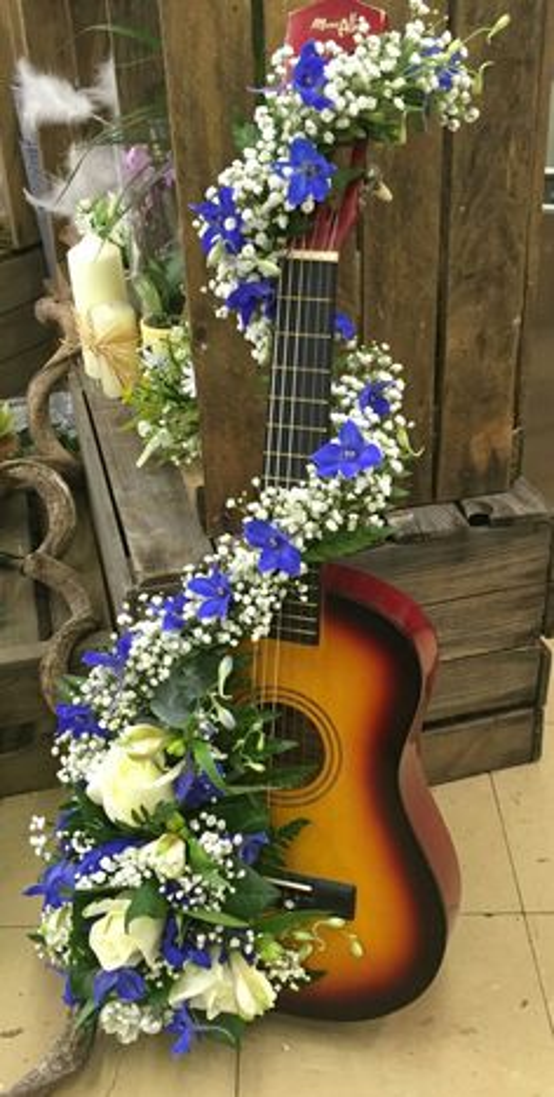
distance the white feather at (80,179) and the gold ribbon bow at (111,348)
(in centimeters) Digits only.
23
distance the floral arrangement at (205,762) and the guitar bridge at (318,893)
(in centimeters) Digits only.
18
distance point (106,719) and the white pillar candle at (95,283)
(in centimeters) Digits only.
54
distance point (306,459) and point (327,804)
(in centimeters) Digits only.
29
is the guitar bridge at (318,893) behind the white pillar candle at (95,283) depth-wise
no
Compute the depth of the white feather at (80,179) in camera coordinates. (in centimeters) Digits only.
185
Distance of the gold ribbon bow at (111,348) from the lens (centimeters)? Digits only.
175
